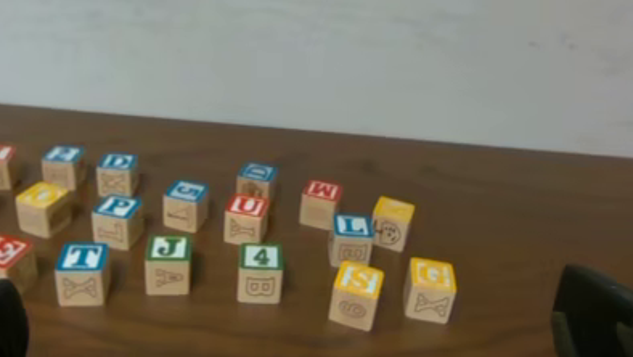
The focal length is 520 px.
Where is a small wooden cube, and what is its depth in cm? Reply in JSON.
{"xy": [359, 279], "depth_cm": 35.3}
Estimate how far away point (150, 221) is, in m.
0.445
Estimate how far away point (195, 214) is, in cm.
42.7
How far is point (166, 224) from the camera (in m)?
0.439
